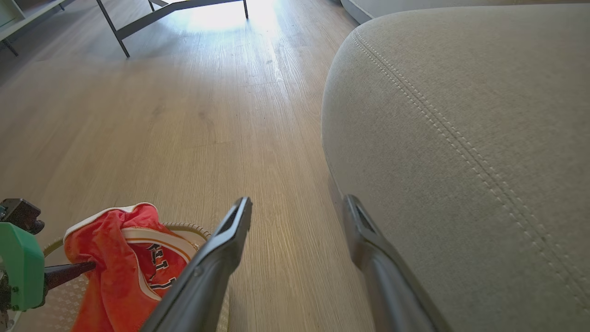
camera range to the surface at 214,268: 7 cm
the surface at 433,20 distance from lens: 27 cm
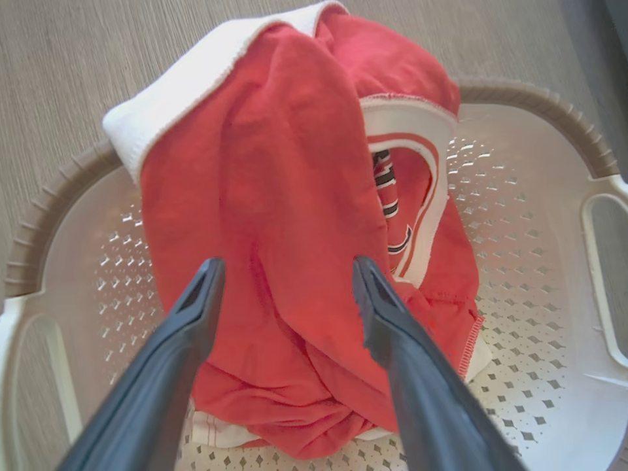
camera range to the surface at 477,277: 25 cm
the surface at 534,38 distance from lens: 36 cm
